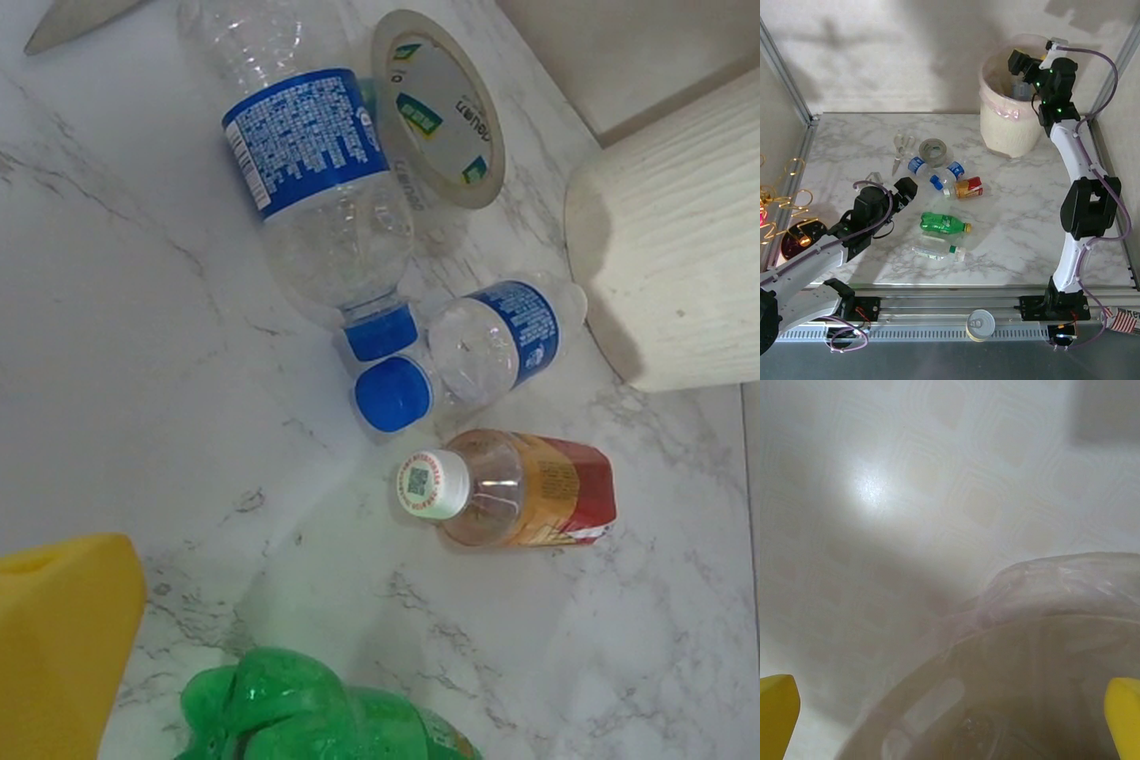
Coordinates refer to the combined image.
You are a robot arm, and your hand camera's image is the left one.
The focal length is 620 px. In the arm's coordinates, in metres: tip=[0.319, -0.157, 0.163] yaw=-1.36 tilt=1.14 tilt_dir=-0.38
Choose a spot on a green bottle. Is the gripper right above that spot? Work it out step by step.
Green bottle: at (307, 712)
Where the gripper would land: (66, 575)
Error right in the image ≈ 0.056 m
Error up in the image ≈ -0.038 m
Image right, in the arm's axes = (cos(yaw), sin(yaw)) = (cos(-1.36), sin(-1.36)) = (0.209, -0.978)
Image up, in the arm's axes = (-sin(yaw), cos(yaw)) = (0.978, 0.209)
Move = error right * image right + error up * image up = 0.056 * (0.209, -0.978) + (-0.038) * (0.978, 0.209) = (-0.025, -0.063) m
New position = tip + move = (0.319, -0.157) + (-0.025, -0.063) = (0.294, -0.220) m
Length of the move = sqrt((-0.025)^2 + (-0.063)^2) = 0.068 m
Lined up (within 0.02 m)? 0.068 >= 0.02, so no
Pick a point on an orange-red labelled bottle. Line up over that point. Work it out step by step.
Orange-red labelled bottle: at (520, 493)
Where the gripper would land: (66, 575)
Error right in the image ≈ 0.162 m
Error up in the image ≈ 0.041 m
Image right, in the arm's axes = (cos(yaw), sin(yaw)) = (cos(-1.36), sin(-1.36)) = (0.209, -0.978)
Image up, in the arm's axes = (-sin(yaw), cos(yaw)) = (0.978, 0.209)
Move = error right * image right + error up * image up = 0.162 * (0.209, -0.978) + 0.041 * (0.978, 0.209) = (0.074, -0.150) m
New position = tip + move = (0.319, -0.157) + (0.074, -0.150) = (0.393, -0.307) m
Length of the move = sqrt(0.074^2 + (-0.150)^2) = 0.167 m
Lined up to begin with (within 0.02 m)? 0.167 >= 0.02, so no
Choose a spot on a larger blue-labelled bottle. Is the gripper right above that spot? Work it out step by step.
Larger blue-labelled bottle: at (314, 159)
Where the gripper would land: (66, 575)
Error right in the image ≈ 0.037 m
Error up in the image ≈ 0.150 m
Image right, in the arm's axes = (cos(yaw), sin(yaw)) = (cos(-1.36), sin(-1.36)) = (0.209, -0.978)
Image up, in the arm's axes = (-sin(yaw), cos(yaw)) = (0.978, 0.209)
Move = error right * image right + error up * image up = 0.037 * (0.209, -0.978) + 0.150 * (0.978, 0.209) = (0.154, -0.005) m
New position = tip + move = (0.319, -0.157) + (0.154, -0.005) = (0.473, -0.162) m
Length of the move = sqrt(0.154^2 + (-0.005)^2) = 0.154 m
Lined up (within 0.02 m)? 0.154 >= 0.02, so no
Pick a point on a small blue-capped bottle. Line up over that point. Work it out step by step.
Small blue-capped bottle: at (480, 335)
Where the gripper would land: (66, 575)
Error right in the image ≈ 0.138 m
Error up in the image ≈ 0.112 m
Image right, in the arm's axes = (cos(yaw), sin(yaw)) = (cos(-1.36), sin(-1.36)) = (0.209, -0.978)
Image up, in the arm's axes = (-sin(yaw), cos(yaw)) = (0.978, 0.209)
Move = error right * image right + error up * image up = 0.138 * (0.209, -0.978) + 0.112 * (0.978, 0.209) = (0.138, -0.112) m
New position = tip + move = (0.319, -0.157) + (0.138, -0.112) = (0.457, -0.269) m
Length of the move = sqrt(0.138^2 + (-0.112)^2) = 0.178 m
Lined up to begin with (within 0.02 m)? 0.178 >= 0.02, so no
